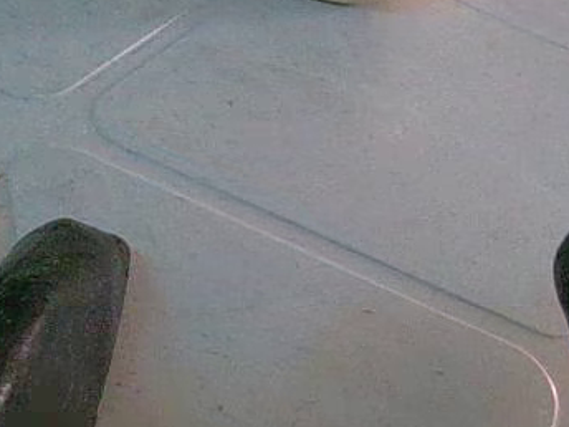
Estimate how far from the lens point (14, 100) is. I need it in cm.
about 12.8 cm

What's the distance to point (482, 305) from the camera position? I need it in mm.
about 120 mm

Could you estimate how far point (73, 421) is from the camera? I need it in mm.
about 78 mm

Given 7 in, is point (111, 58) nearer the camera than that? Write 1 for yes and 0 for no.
1

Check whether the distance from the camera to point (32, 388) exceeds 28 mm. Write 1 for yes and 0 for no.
1

